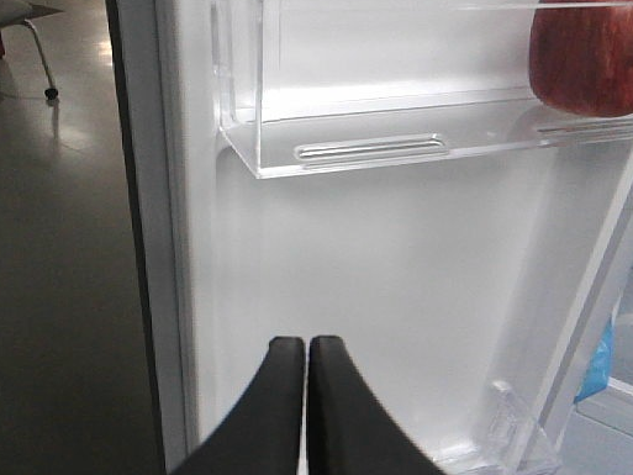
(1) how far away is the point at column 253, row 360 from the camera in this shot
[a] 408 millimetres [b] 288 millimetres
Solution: a
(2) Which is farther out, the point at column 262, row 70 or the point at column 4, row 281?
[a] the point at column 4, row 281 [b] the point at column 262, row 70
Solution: a
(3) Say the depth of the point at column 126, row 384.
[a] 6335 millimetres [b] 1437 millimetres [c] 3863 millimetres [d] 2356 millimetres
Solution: b
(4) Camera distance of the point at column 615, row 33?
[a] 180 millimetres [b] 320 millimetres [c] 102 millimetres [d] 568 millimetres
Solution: b
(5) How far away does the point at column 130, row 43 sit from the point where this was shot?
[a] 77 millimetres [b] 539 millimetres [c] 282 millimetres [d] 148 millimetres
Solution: c
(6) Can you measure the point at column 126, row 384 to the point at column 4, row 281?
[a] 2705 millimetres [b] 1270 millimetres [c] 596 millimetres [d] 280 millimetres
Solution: c
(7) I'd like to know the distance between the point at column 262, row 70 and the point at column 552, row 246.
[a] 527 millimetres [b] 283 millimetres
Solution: b
